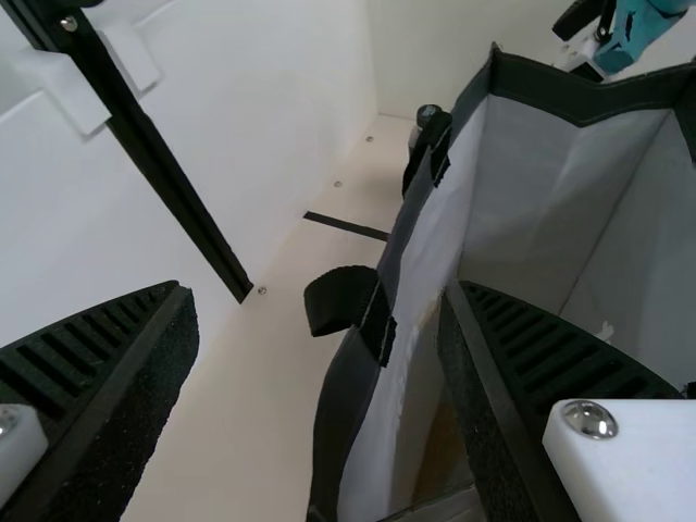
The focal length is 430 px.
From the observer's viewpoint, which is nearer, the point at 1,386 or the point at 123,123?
the point at 1,386

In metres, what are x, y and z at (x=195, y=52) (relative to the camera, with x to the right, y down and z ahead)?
(-0.169, -0.223, 0.467)

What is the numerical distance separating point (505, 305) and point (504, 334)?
12mm

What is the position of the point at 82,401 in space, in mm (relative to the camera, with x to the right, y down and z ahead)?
(-48, 26, 75)

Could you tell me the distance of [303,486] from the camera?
1.647 feet

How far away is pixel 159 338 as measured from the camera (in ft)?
0.310

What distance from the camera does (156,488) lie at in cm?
52.6

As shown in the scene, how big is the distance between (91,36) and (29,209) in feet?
0.522

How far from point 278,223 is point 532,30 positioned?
1.626 ft

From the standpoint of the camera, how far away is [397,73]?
810 millimetres

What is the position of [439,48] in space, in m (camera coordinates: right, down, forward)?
(0.159, -0.357, 0.731)

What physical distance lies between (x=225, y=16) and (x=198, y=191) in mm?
207

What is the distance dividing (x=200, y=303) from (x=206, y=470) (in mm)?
214

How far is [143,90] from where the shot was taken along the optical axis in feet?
1.389

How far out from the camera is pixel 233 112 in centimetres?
54.4

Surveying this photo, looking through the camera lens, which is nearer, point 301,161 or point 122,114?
point 122,114

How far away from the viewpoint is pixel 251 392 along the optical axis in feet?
1.908

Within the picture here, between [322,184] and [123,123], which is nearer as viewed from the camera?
[123,123]

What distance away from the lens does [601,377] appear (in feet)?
0.265

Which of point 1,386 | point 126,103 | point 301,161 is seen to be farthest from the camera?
point 301,161

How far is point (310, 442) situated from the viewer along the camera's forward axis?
532 millimetres

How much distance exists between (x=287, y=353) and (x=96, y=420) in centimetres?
54.9

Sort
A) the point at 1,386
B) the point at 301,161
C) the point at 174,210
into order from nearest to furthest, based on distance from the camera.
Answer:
the point at 1,386 → the point at 174,210 → the point at 301,161
